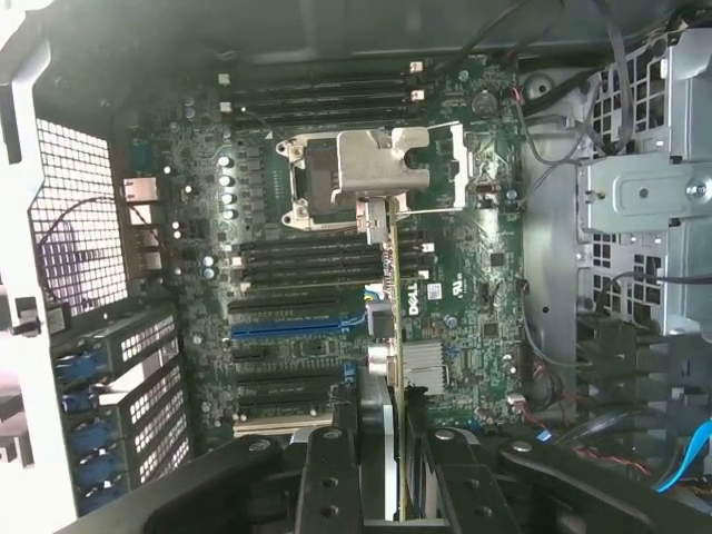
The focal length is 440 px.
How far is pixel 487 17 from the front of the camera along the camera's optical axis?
279mm

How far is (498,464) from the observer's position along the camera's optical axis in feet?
0.329

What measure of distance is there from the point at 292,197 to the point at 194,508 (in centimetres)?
28.3

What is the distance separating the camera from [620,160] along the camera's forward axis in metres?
0.273

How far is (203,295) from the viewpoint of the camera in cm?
35.7

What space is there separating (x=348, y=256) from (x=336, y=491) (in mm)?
277

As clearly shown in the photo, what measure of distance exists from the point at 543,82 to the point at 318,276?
0.244 m

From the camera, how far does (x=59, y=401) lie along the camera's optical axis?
21.3 centimetres

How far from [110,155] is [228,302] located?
13.7cm

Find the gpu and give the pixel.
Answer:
[384, 333]

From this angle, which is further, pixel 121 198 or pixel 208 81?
pixel 208 81

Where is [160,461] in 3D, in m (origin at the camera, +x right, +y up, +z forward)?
(-0.136, -0.132, 0.304)

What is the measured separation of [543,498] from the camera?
93 millimetres

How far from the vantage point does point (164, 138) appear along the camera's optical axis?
34.1cm

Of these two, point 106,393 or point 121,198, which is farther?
point 121,198

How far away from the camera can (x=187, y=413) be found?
1.181 ft

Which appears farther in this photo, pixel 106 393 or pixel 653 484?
pixel 653 484

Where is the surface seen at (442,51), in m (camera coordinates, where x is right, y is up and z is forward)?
(0.067, 0.168, 0.332)
